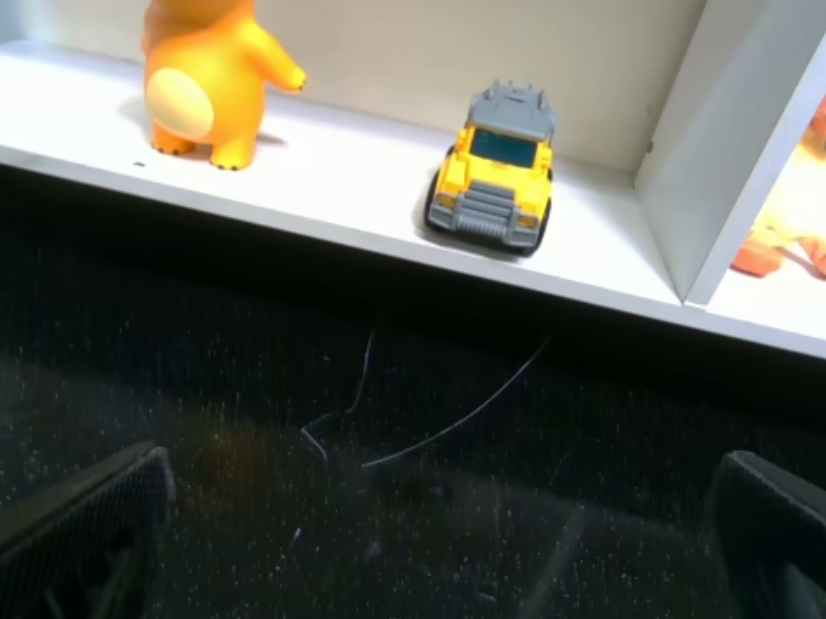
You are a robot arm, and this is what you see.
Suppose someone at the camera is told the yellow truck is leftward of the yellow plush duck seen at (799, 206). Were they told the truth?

Yes

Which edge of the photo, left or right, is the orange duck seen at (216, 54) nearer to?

Left

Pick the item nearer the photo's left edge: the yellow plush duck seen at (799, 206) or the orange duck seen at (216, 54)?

The orange duck

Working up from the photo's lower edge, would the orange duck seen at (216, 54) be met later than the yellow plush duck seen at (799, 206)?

Yes

